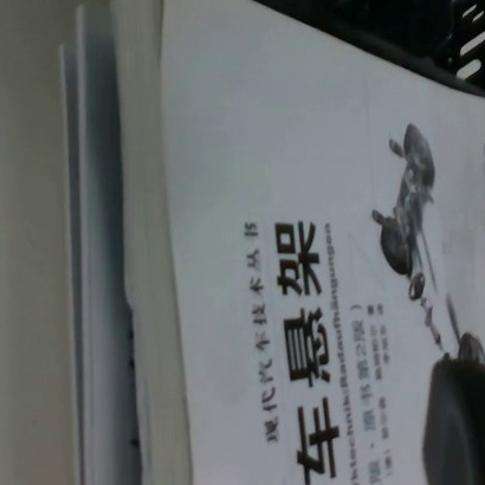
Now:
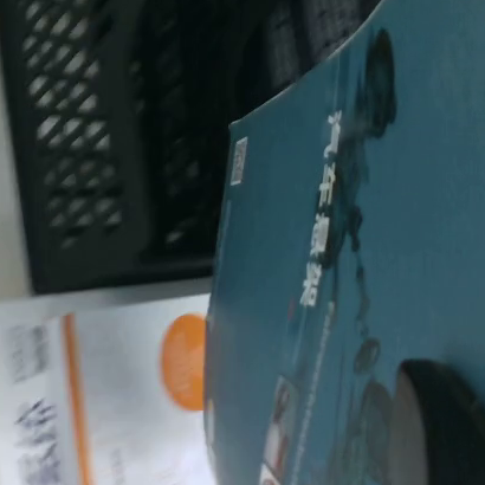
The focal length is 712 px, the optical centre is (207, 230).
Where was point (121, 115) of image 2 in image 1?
out of view
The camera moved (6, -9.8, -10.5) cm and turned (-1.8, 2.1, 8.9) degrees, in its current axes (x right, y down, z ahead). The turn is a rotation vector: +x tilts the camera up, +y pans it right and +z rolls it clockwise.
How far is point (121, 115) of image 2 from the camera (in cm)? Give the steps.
Match in image 1: out of view, so can't triangulate
Estimated depth ≈ 35.6 cm
